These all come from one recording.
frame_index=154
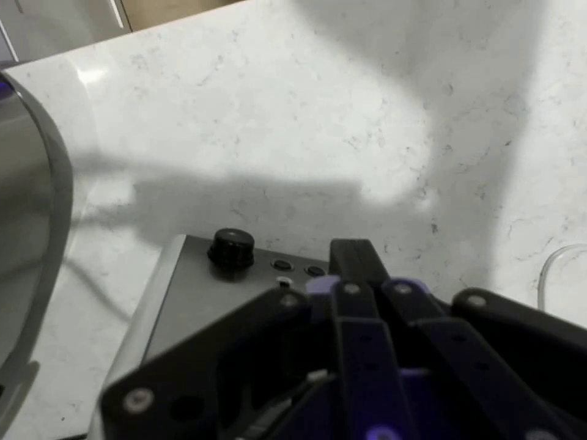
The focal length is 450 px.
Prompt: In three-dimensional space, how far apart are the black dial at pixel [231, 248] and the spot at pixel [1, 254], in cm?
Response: 12.0 cm

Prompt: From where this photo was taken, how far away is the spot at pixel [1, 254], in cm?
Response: 21.1 cm

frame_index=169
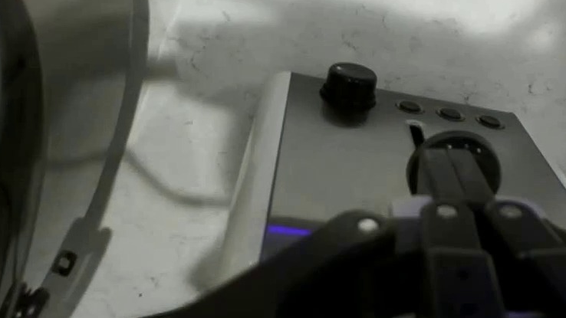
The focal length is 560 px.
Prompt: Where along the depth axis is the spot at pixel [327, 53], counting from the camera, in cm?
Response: 32.7 cm

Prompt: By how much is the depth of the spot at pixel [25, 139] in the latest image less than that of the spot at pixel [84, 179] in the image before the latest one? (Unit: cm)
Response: 10.8 cm

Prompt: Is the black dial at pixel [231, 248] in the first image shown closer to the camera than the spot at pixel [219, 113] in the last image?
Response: yep

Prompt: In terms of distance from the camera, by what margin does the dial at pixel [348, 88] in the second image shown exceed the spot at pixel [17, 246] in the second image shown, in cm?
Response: 5.6 cm

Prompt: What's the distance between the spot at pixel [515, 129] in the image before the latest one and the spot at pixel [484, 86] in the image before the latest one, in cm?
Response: 3.8 cm

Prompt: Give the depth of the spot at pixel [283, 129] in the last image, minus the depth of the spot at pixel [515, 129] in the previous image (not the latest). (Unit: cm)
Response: -6.3 cm

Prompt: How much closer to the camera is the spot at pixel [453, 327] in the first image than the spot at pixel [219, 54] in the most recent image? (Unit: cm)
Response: 23.0 cm

